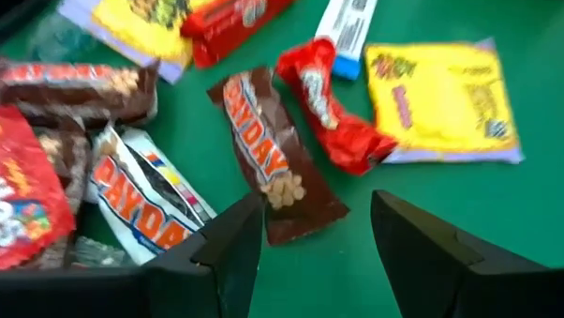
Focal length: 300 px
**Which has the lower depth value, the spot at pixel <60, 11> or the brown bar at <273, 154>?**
The brown bar at <273, 154> sits closer.

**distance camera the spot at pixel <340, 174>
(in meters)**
About 0.16 m.

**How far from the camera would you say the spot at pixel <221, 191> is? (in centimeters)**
Maybe 15 cm.

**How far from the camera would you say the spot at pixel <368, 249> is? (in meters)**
It's roughly 0.14 m from the lens.

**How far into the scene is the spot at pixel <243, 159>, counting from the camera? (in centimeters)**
14 cm.

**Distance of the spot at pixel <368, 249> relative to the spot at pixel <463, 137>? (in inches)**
About 3 in, straight-line.

